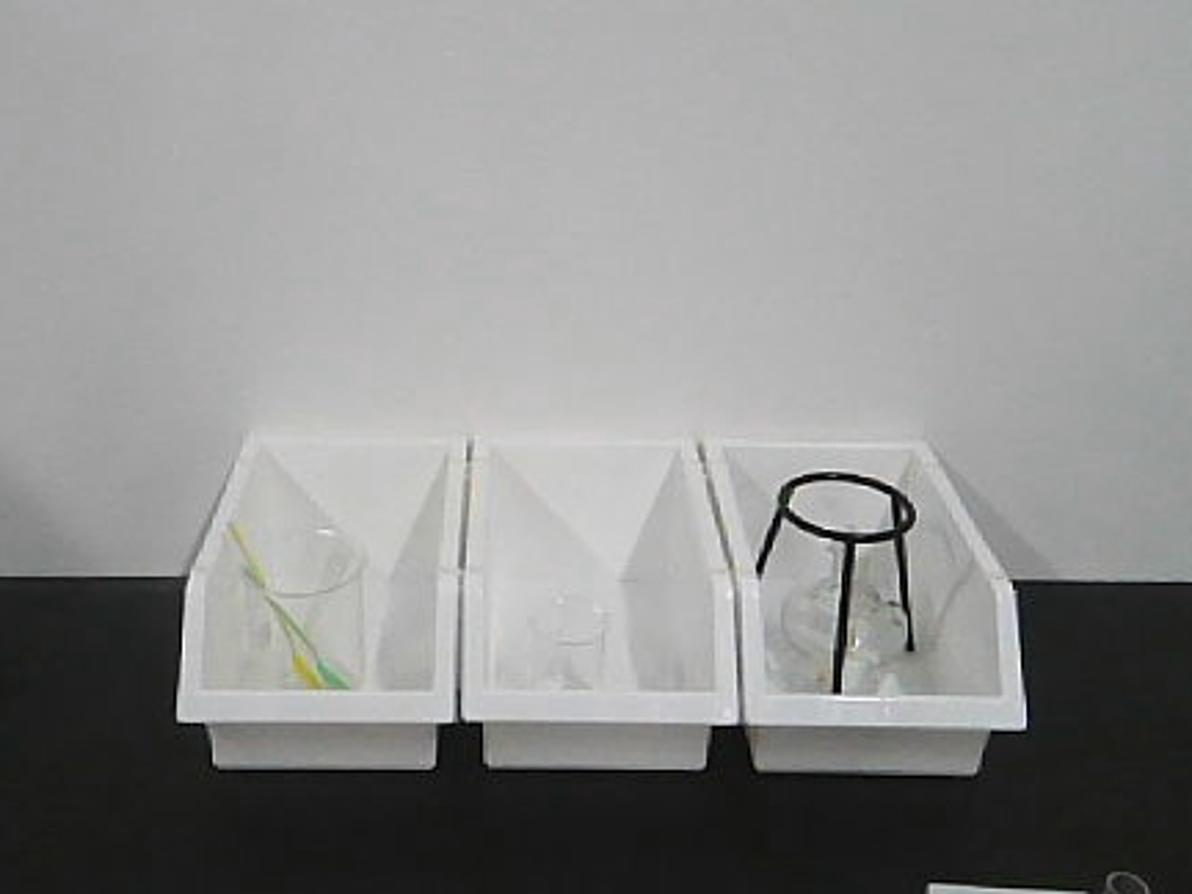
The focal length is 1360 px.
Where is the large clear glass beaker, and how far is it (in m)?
(296, 589), 0.953 m
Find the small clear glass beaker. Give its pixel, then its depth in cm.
(572, 600), 96.1 cm
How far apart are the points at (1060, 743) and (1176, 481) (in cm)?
24.9
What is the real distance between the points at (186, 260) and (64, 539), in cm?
23.5
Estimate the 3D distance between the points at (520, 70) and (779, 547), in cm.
37.1
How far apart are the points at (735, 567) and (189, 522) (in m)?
0.40
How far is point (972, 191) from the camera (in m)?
0.87
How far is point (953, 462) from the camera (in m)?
0.94
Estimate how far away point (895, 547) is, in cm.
94.7
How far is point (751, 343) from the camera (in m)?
0.91
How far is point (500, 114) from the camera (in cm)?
85.2
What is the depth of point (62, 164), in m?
0.87
